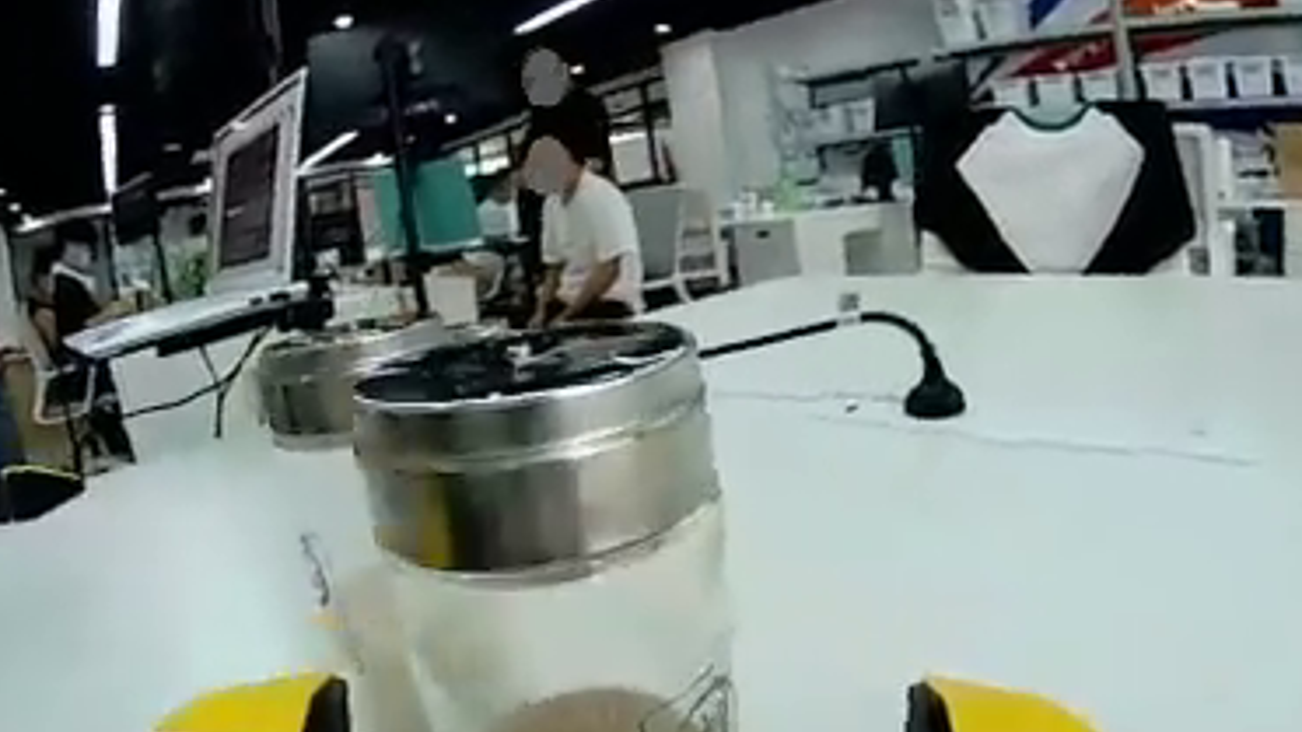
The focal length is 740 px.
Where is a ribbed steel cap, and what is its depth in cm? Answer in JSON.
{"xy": [512, 453], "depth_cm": 8.6}
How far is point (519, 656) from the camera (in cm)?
9.2
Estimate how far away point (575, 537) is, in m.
0.087
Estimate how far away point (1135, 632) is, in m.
0.178
